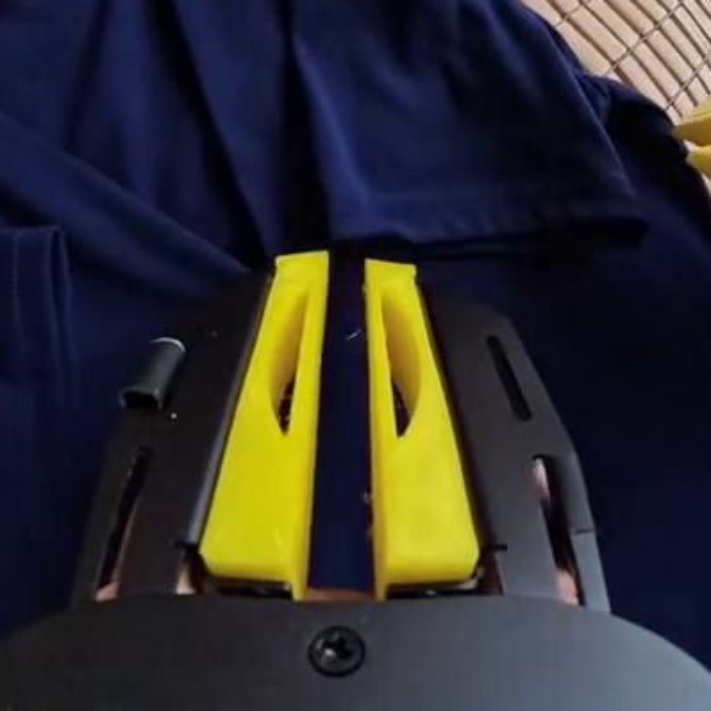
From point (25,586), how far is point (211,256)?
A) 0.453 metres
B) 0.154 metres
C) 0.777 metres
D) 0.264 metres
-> B
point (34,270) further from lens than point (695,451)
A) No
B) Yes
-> A
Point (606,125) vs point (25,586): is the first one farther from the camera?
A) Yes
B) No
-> A
